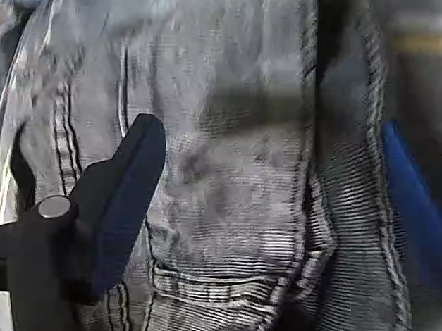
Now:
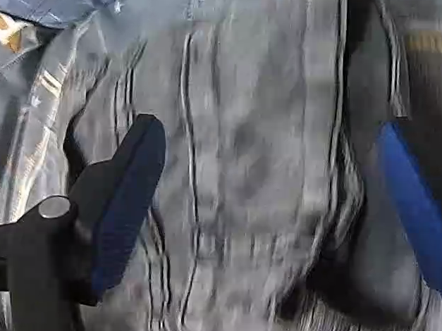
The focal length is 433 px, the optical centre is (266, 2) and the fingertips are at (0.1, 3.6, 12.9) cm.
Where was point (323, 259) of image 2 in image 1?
[286, 313]
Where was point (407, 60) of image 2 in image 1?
[396, 64]
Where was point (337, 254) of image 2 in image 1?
[303, 306]
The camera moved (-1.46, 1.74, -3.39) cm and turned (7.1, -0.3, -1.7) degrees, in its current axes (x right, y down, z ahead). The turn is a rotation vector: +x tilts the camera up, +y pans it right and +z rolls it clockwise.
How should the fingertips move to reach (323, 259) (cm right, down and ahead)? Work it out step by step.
Same point in image 1: (286, 313)
Lens distortion: too large to triangulate
Depth by eye ≈ 16.0 cm
Right of the camera ≈ 2.4 cm
Down from the camera ≈ 11.0 cm
From the fingertips = (right, down, depth) - fingertips = (2.4, 11.0, 16.0) - (0.1, 3.6, 12.9) = (2.3, 7.4, 3.1) cm
Is that point where the fingertips would close? no
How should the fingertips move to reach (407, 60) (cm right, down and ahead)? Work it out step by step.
Same point in image 1: (396, 64)
Lens distortion: small
With the camera's turn undone = (396, 64) rotated by (-7.1, 0.3, 1.7) degrees = (399, 124)
Parallax in y = 124 - 60 = 64 px
Pixels from centre = 124 - 2 = 122 px
Depth = (focal length * move down - pixels from centre * move ahead) / parallax = (433 * 1.74 - 122 * (-3.39)) / 64 = (753.42 - (-413.58)) / 64 = 1167 / 64 = 18.2 cm
Right of the camera ≈ 6.2 cm
Down from the camera ≈ 2.6 cm
From the fingertips = (right, down, depth) - fingertips = (6.2, 2.6, 18.2) - (0.1, 3.6, 12.9) = (6.1, -1.0, 5.3) cm
Is that point where the fingertips would close? no
